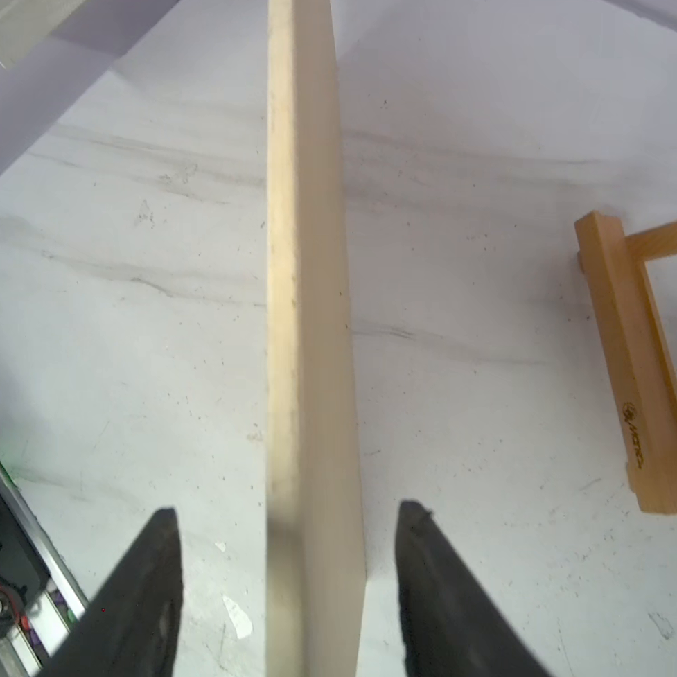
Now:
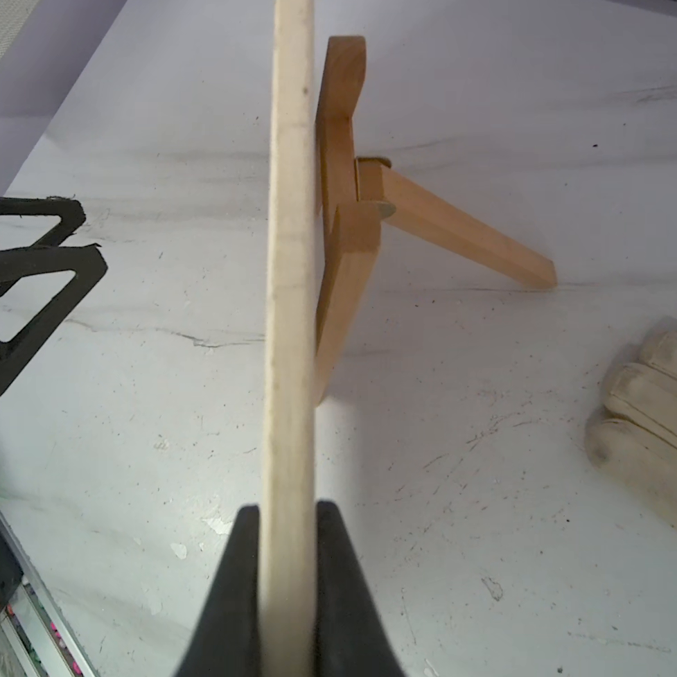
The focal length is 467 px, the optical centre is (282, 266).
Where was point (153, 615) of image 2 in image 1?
[240, 638]
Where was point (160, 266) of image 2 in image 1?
[262, 235]
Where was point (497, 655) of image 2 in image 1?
out of view
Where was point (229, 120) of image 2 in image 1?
[350, 97]
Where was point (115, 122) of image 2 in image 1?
[207, 73]
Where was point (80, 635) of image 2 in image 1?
hidden
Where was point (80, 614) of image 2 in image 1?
hidden
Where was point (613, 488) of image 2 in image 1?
out of view
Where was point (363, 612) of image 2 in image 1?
on the gripper
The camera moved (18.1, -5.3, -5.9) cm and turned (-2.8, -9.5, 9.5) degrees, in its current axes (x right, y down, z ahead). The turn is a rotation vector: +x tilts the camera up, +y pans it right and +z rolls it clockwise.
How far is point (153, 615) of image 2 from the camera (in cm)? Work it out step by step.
Same point in image 1: (240, 638)
Lens distortion: small, but non-square pixels can throw off triangulation
Estimated depth ≈ 41.0 cm
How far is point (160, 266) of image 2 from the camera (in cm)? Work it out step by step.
Same point in image 1: (262, 235)
Lens distortion: small
With the camera's turn undone = (262, 235) rotated by (2.8, 9.5, -9.5) degrees = (333, 209)
Parallax in x = 333 - 160 = 173 px
Pixels from centre = 333 - 282 = 51 px
Depth = (focal length × move right - pixels from centre × move ahead) / parallax = (467 × 18.1 - 51 × (-5.9)) / 173 = (8452.7 - (-300.9)) / 173 = 8753.6 / 173 = 50.6 cm
